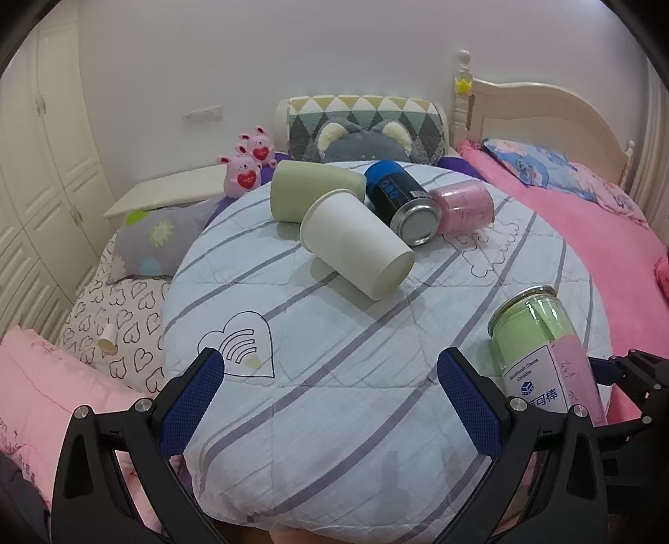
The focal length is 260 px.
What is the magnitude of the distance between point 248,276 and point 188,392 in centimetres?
17.9

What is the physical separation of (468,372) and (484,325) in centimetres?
13.7

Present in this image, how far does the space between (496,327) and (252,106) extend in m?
1.31

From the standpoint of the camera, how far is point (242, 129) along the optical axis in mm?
1102

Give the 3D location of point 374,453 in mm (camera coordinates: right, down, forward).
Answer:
(28, 109, 129)

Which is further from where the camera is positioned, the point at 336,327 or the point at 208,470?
the point at 336,327

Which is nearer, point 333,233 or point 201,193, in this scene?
point 333,233

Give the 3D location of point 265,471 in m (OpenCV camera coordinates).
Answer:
(-0.039, 0.121, 0.121)

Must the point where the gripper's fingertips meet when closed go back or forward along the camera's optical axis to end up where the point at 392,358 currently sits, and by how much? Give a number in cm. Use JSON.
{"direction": "forward", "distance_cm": 4.8}

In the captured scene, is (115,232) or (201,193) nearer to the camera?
(201,193)

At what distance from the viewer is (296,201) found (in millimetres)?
274

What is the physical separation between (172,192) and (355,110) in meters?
0.94

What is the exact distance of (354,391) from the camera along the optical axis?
0.16 meters

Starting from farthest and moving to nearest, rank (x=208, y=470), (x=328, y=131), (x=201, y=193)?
(x=201, y=193), (x=328, y=131), (x=208, y=470)

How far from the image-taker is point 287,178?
26.8 centimetres

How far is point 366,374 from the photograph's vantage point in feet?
0.56

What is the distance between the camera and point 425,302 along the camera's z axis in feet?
0.71

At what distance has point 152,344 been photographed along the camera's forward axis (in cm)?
65.5

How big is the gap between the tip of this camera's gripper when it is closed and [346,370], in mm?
55

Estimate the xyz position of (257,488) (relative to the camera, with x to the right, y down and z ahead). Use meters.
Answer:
(-0.044, 0.131, 0.113)

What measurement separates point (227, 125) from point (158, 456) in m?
1.41

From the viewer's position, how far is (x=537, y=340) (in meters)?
0.12

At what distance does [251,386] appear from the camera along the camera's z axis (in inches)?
6.50

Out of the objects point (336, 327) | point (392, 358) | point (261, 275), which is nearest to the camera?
point (392, 358)

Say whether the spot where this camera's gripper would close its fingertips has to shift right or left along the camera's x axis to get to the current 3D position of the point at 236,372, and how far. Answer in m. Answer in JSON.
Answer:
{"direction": "left", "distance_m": 0.068}

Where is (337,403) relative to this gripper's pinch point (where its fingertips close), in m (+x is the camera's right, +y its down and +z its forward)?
(0.006, 0.050, 0.025)

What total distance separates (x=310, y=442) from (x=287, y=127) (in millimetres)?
1080
